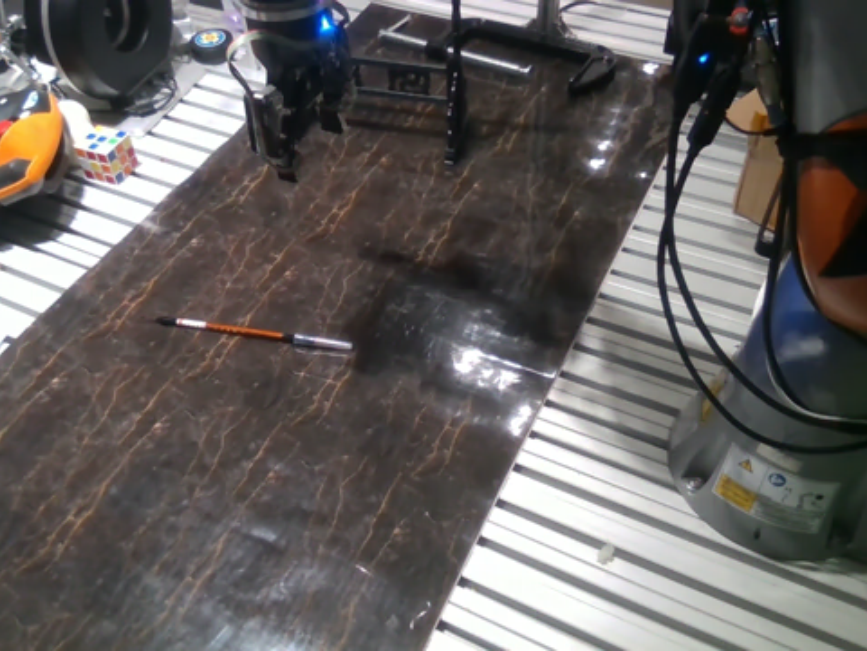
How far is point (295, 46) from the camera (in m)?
0.707
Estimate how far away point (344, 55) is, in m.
0.805
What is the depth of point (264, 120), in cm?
72.8
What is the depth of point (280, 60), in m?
0.717
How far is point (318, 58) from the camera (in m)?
0.725
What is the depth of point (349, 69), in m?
0.822
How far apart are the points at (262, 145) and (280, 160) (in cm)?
2.8
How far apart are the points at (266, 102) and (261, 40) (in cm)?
5.2
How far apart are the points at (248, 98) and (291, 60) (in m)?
0.050
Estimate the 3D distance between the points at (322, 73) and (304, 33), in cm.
6.6
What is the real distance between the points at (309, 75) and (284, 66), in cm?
4.6
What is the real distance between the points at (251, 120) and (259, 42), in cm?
6.6
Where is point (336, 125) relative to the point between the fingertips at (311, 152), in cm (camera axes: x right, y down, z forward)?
2.3, -3.2, 2.0
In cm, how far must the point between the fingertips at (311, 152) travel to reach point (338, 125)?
4.5
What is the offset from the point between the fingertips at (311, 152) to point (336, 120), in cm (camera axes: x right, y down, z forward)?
2.4, -3.6, 1.5
